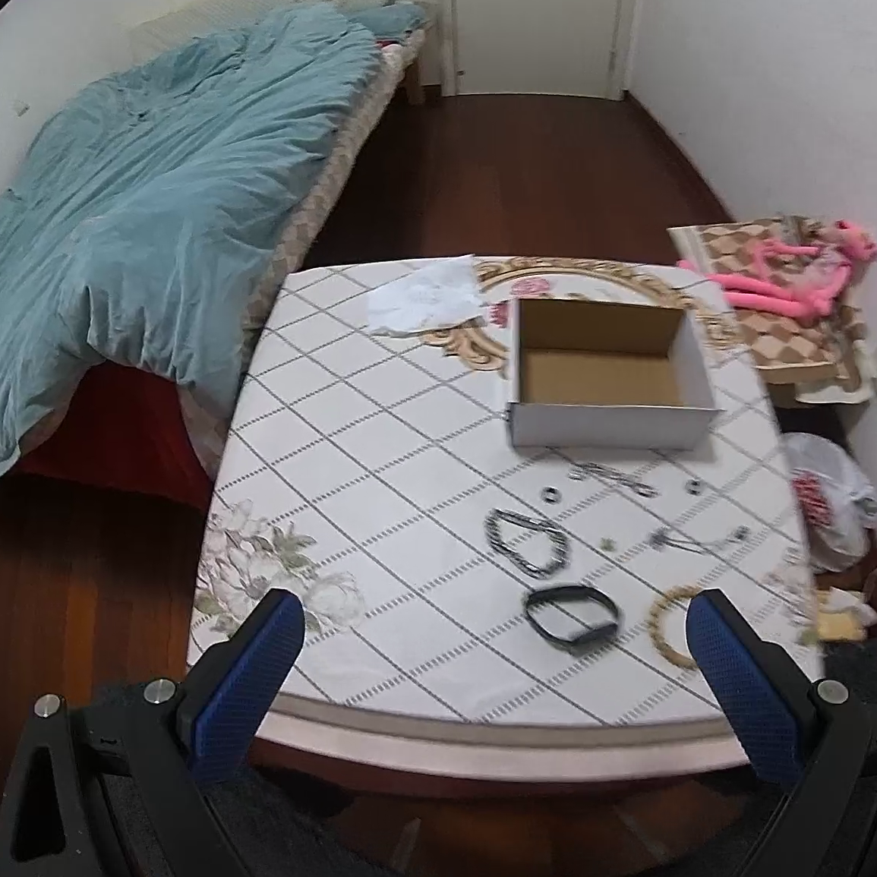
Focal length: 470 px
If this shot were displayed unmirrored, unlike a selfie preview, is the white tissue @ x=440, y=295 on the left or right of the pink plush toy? left
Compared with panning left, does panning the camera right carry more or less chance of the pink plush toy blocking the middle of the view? more
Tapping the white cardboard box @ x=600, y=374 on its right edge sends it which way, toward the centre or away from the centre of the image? toward the centre
